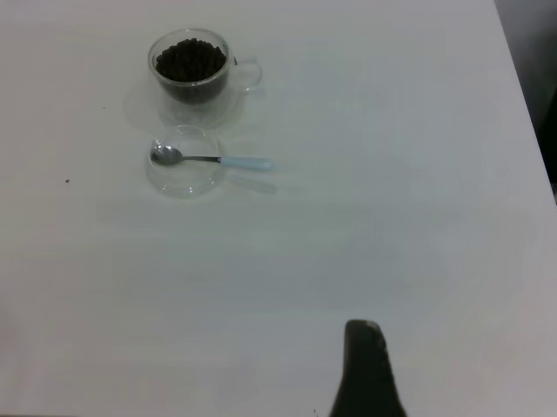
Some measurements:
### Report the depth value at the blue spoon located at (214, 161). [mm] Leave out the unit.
574

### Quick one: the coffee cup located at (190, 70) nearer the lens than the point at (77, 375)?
Nope.

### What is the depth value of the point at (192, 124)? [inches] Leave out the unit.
23.7

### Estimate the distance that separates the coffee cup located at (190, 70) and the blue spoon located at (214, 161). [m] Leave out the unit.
0.098

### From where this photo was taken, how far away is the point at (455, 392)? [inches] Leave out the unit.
17.6

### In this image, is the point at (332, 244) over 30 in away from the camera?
Nope.

